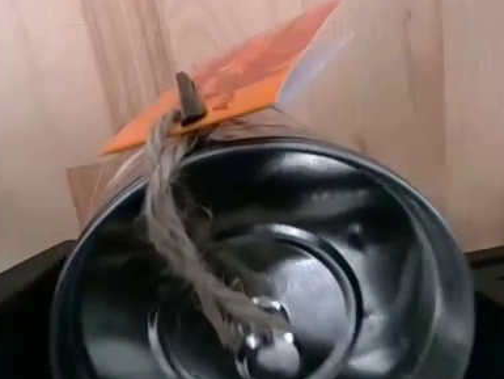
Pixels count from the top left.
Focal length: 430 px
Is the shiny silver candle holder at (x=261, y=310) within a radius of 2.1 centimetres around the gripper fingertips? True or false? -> false
